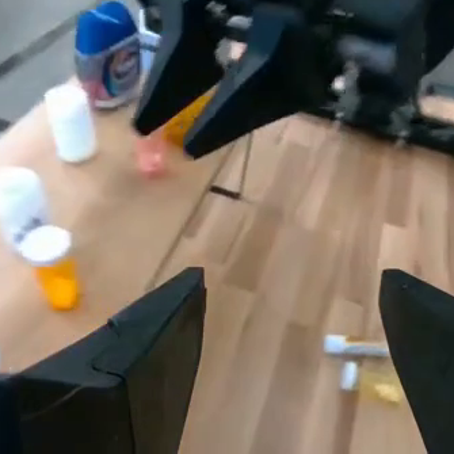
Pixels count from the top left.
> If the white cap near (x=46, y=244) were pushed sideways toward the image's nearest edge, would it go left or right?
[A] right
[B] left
B
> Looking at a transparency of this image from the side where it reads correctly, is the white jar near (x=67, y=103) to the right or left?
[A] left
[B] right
A
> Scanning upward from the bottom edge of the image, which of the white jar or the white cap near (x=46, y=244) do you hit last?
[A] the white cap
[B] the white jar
B
